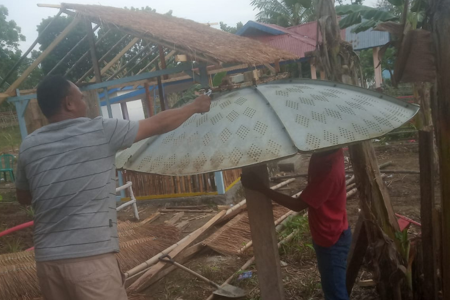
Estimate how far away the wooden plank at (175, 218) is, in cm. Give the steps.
Opposite edges: (167, 224), (183, 211)
True span ≈ 36.0 cm
Span in the image = √((183 − 167)² + (224 − 211)²) = 21 px
Focal length ≈ 450 px
Distance = focal length × true span / span in the image = 450 × 36.0 / 21 = 771.4 cm
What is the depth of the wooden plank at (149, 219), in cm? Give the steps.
Opposite edges: (141, 224), (160, 212)
True span ≈ 38.1 cm
Span in the image = √((160 − 141)² + (224 − 212)²) = 22 px
Distance = focal length × true span / span in the image = 450 × 38.1 / 22 = 779.3 cm
